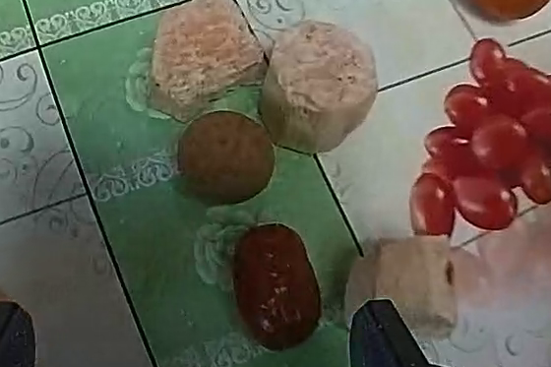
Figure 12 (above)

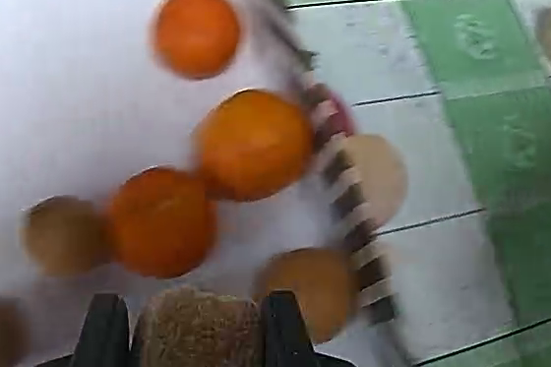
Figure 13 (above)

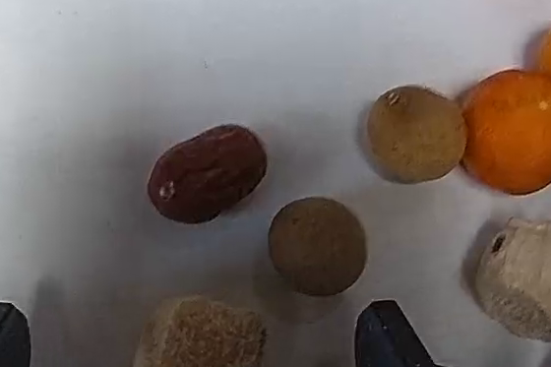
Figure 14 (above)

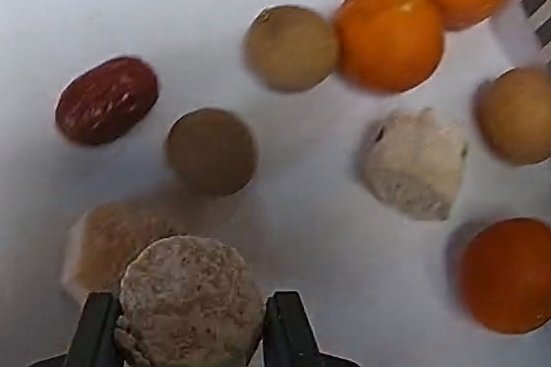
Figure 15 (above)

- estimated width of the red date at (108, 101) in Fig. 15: 2 centimetres
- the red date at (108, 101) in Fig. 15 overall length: 3 centimetres
